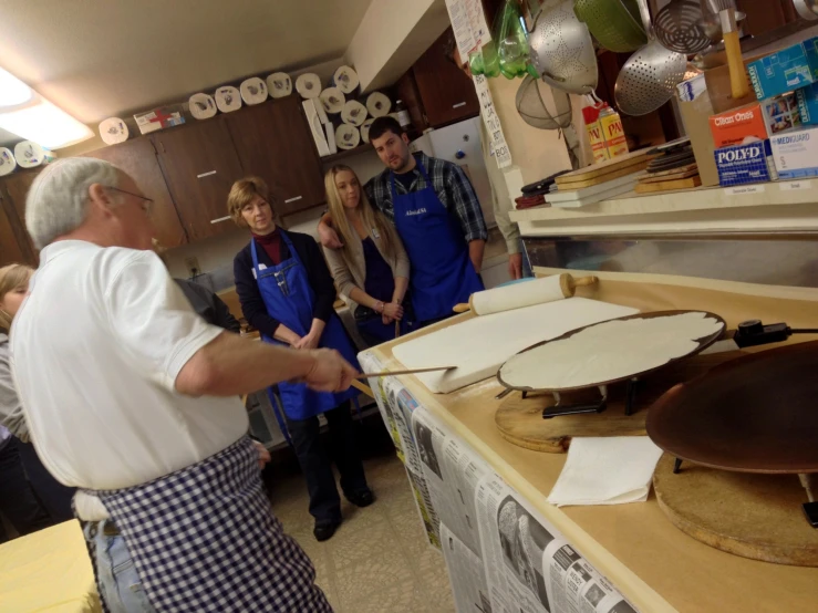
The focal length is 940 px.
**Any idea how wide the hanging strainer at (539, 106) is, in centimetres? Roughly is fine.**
approximately 13 cm

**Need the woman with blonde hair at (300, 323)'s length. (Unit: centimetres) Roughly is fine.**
approximately 142 cm

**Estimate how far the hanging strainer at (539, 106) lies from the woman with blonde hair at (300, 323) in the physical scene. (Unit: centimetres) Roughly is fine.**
approximately 140 cm

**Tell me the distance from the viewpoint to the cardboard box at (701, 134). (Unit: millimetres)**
approximately 2016 mm

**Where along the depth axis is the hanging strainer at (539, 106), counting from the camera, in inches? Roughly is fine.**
approximately 112 in

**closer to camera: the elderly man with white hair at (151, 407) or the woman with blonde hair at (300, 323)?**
the elderly man with white hair

